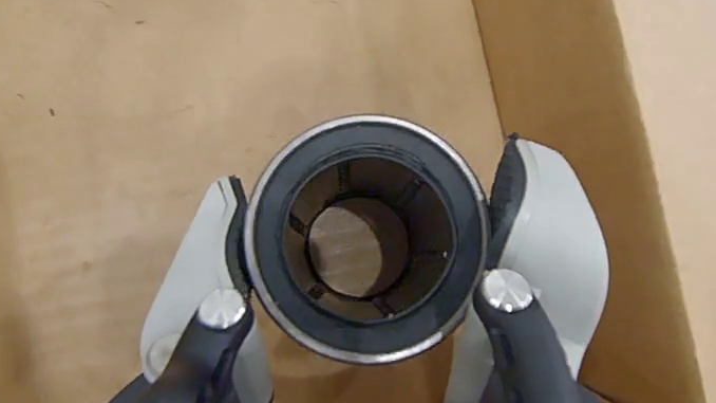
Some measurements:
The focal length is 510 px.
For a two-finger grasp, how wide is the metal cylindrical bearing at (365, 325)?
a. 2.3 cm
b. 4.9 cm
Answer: b. 4.9 cm
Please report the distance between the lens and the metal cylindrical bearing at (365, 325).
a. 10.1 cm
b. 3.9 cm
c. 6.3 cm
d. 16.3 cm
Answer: a. 10.1 cm
